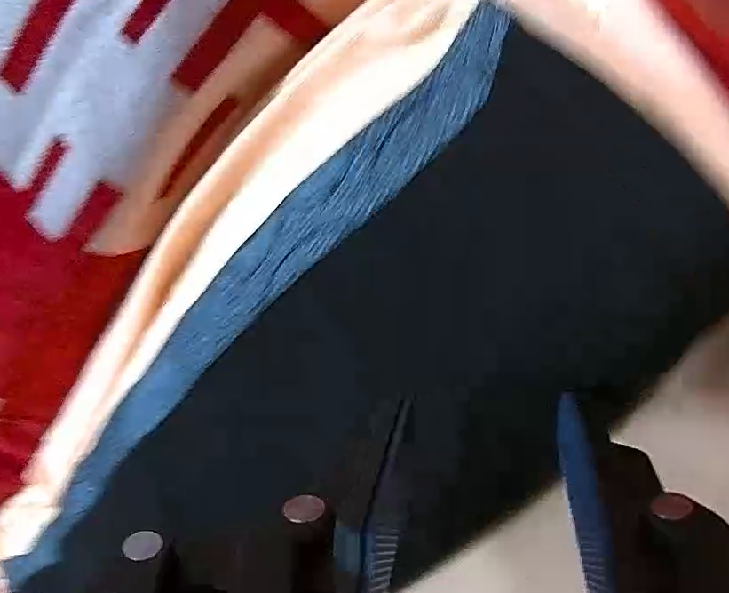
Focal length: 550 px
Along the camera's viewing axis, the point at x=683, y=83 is 14.5 centimetres out.
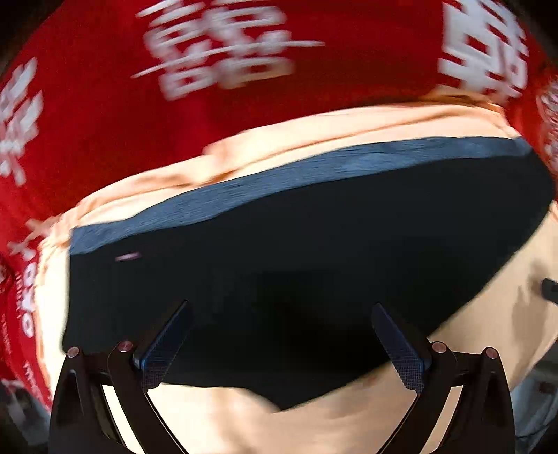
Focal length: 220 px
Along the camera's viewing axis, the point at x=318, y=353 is 15.3 centimetres out.
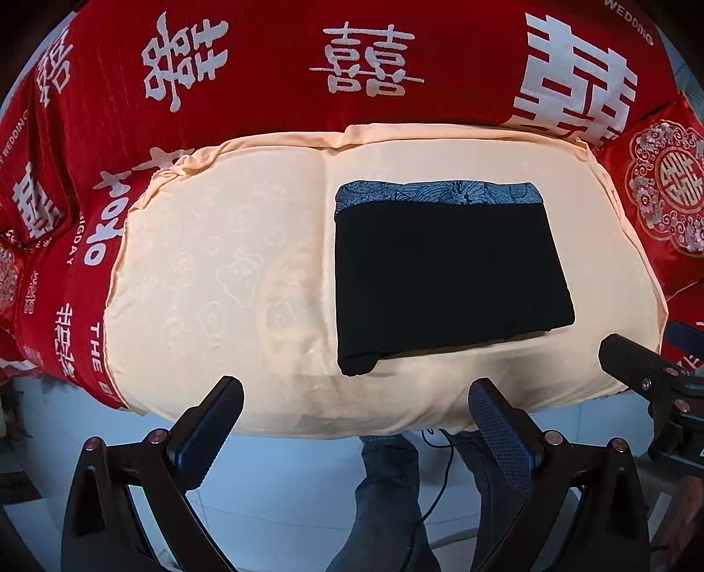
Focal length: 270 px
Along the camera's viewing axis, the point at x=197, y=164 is 43.5 centimetres out.
